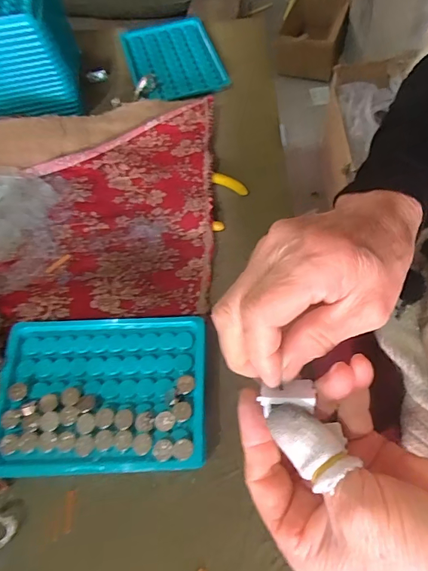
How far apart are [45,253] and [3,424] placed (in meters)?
0.138

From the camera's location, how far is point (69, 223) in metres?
0.353

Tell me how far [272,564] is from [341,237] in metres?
0.184

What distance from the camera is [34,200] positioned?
14.28 inches

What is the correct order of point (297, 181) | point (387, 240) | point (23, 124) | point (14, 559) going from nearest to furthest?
point (387, 240)
point (14, 559)
point (23, 124)
point (297, 181)

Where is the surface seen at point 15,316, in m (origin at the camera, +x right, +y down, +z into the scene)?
(-0.144, 0.022, 0.309)

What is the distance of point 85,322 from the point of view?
0.950 ft

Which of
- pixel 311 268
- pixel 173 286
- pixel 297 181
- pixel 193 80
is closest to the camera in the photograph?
pixel 311 268

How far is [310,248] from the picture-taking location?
180mm

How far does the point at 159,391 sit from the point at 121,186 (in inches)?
7.56

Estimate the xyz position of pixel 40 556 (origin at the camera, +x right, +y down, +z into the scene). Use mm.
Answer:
(-100, 157, 246)

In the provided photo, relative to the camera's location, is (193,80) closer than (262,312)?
No

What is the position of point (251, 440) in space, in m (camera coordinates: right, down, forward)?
(0.019, 0.077, 0.206)

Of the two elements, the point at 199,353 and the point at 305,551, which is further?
the point at 199,353

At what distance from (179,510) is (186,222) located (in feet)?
0.677

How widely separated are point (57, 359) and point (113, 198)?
151 mm

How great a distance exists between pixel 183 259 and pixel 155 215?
52 millimetres

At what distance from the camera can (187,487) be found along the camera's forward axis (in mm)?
256

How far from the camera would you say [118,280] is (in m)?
0.322

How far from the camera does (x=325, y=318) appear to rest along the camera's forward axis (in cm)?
20.2

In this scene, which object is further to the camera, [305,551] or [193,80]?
[193,80]

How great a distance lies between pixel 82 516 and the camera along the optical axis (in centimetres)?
25.3

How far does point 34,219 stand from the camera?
0.353 m
